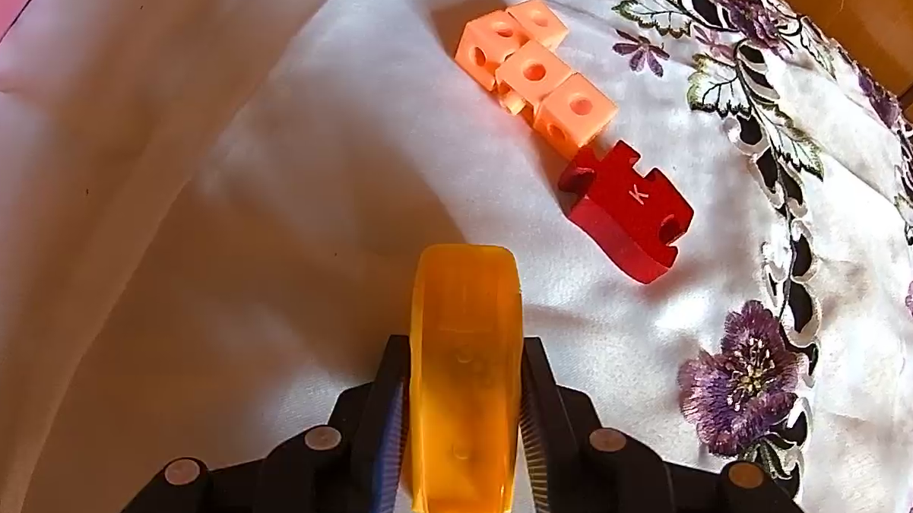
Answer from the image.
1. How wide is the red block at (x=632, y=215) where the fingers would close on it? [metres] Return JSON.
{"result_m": 0.046}
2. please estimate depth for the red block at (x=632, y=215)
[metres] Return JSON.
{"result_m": 0.142}
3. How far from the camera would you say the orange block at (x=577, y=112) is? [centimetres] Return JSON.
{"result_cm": 14.9}
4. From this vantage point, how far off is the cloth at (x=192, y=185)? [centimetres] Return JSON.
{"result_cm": 12.8}
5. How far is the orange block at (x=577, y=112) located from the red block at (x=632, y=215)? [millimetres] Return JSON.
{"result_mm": 38}
